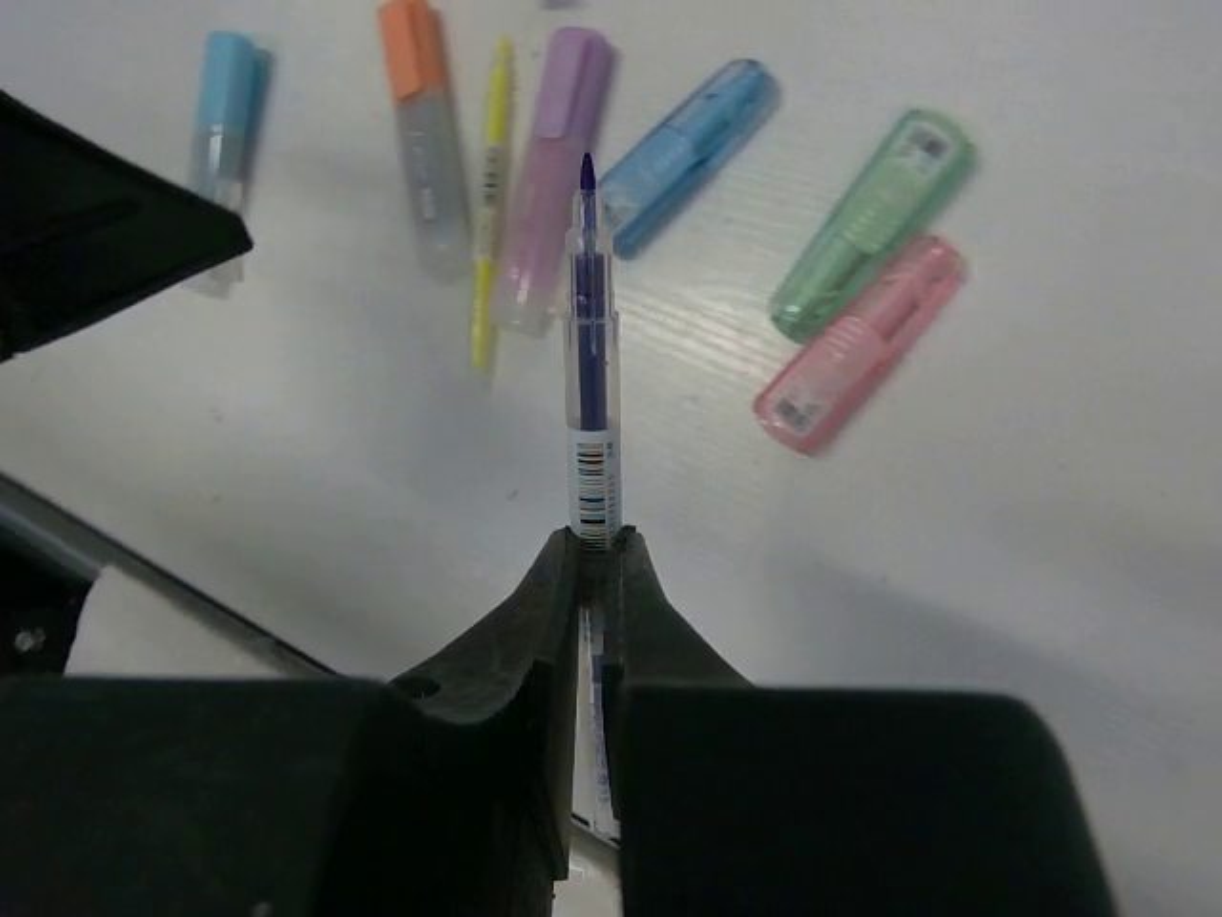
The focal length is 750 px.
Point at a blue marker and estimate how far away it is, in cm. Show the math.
Pixel: (680, 153)
Edge pixels: (655, 126), (709, 178)
Span in the image = √((709 − 655)² + (178 − 126)²) = 75 px
Actual span ≈ 2.7 cm
Depth = focal length × actual span / span in the image = 750 × 2.7 / 75 = 27.0 cm
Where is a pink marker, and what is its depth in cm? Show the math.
Pixel: (825, 383)
Edge pixels: (775, 439), (952, 246)
Span in the image = √((952 − 775)² + (439 − 246)²) = 262 px
Actual span ≈ 8.5 cm
Depth = focal length × actual span / span in the image = 750 × 8.5 / 262 = 24.3 cm
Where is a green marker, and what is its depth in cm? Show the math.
Pixel: (923, 161)
Edge pixels: (792, 337), (952, 123)
Span in the image = √((952 − 792)² + (337 − 123)²) = 267 px
Actual span ≈ 8.4 cm
Depth = focal length × actual span / span in the image = 750 × 8.4 / 267 = 23.6 cm
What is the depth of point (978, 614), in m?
0.249
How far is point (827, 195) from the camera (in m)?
0.264
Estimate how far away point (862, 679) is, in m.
0.261
